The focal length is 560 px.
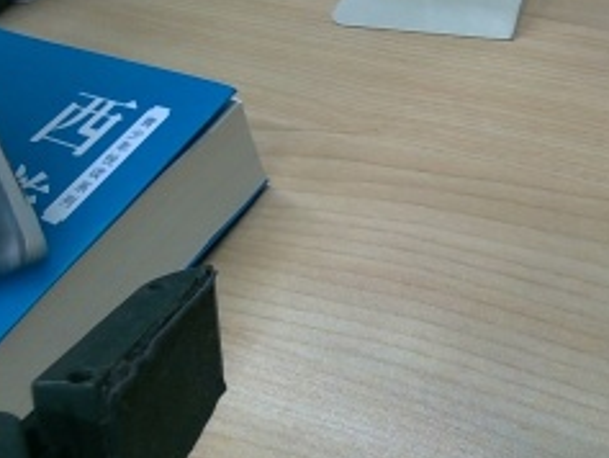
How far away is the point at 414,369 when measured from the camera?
5.85 inches

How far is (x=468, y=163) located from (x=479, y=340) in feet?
0.221

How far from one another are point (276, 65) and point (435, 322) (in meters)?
0.143

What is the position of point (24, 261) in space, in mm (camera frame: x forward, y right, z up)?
(143, -65, -8)

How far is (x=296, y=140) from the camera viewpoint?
0.709 ft

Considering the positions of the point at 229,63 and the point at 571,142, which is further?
the point at 229,63

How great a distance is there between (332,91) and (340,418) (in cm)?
13.4

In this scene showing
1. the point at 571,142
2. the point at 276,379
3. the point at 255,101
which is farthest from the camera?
the point at 255,101

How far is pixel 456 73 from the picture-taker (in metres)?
0.218

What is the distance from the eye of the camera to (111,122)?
17.3 centimetres

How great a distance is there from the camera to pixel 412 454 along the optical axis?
13.5cm

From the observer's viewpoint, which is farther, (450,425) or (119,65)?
(119,65)

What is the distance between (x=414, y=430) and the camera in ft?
0.455

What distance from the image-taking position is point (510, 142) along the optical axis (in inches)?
7.46

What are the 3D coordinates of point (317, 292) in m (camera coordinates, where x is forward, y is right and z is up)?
(0.172, 0.004, -0.019)

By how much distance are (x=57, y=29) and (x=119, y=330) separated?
0.277 metres

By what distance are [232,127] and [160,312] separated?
10.3 centimetres

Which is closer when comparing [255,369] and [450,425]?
[450,425]

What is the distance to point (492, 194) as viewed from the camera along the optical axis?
0.178 m

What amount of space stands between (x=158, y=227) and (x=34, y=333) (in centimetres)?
4.0

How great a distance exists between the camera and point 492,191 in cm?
17.9

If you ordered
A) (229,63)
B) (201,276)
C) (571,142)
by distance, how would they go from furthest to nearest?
1. (229,63)
2. (571,142)
3. (201,276)

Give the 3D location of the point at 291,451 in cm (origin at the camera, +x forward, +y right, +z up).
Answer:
(14.4, -0.3, -5.8)
